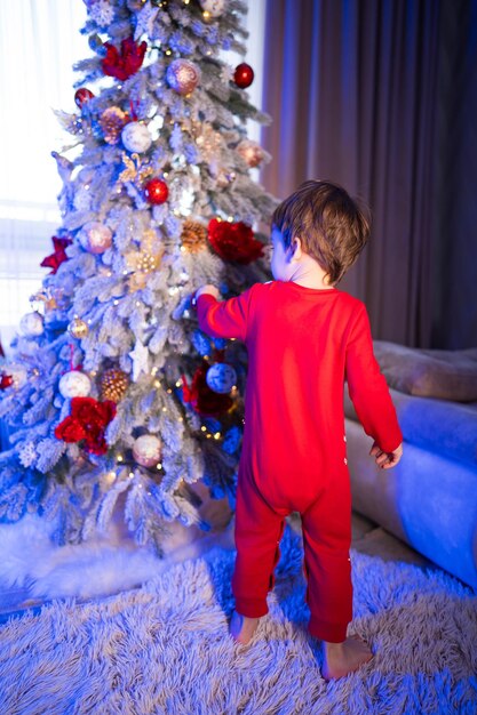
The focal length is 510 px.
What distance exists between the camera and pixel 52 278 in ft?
5.14

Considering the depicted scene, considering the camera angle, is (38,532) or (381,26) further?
(381,26)

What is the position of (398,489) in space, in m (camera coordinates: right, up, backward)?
(0.56, -0.46, -1.79)

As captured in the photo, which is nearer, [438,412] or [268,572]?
[268,572]

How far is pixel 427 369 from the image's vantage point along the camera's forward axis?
1.95 m

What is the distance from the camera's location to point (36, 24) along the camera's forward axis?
2059 millimetres

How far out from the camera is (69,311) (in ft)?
5.06

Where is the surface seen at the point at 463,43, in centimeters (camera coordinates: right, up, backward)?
(135, 188, -307)

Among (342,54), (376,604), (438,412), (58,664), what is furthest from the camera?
(342,54)

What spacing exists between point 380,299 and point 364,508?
4.91ft

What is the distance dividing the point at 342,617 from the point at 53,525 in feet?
3.51

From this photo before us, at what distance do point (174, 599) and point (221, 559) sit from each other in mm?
221

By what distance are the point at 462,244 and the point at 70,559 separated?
281 cm

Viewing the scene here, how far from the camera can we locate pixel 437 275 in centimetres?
333

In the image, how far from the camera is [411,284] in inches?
124

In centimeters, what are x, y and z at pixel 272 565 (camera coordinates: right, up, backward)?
(9, -52, -127)

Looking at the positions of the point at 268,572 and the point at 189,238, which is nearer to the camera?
the point at 268,572

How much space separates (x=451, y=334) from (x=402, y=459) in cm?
173

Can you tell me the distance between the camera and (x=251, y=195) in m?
1.61

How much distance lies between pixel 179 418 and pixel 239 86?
107 centimetres

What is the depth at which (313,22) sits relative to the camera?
2643 millimetres

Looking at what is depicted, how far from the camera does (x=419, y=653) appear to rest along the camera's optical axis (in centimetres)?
123

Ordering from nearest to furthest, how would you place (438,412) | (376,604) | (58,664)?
(58,664) < (376,604) < (438,412)
